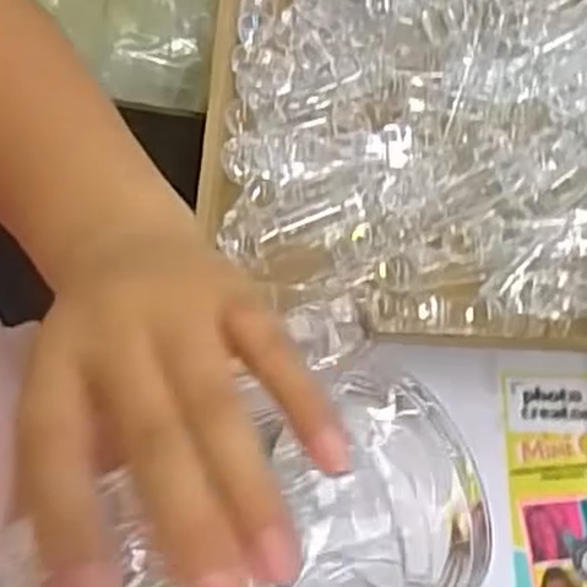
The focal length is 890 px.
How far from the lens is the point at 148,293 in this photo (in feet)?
0.866

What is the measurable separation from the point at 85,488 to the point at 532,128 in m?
0.339

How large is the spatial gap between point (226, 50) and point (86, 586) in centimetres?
33.6

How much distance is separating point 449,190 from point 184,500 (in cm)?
27.4

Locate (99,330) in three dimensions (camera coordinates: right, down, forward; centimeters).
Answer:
(-5.4, 0.9, 25.3)

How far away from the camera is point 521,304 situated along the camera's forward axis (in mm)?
439

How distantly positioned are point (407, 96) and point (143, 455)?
31.9cm

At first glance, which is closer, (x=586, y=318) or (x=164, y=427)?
(x=164, y=427)

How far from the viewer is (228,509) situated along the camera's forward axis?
0.233 metres

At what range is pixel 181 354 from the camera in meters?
0.248

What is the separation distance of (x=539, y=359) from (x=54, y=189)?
27.1 centimetres

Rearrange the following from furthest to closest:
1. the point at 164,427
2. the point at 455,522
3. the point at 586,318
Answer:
the point at 586,318
the point at 455,522
the point at 164,427

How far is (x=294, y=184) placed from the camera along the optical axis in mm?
466

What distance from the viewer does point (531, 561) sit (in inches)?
17.63

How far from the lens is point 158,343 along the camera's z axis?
25.0cm

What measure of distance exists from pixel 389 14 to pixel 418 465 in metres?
0.293

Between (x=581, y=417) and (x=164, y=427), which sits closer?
(x=164, y=427)

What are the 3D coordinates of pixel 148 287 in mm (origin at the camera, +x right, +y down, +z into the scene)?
(-42, -3, 267)

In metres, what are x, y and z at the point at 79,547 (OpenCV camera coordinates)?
(-0.049, 0.057, 0.218)

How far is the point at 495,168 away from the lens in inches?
18.08

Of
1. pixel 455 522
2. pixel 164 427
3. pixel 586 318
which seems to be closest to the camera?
pixel 164 427

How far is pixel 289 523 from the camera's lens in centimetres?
23.5

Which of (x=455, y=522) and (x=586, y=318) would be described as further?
(x=586, y=318)
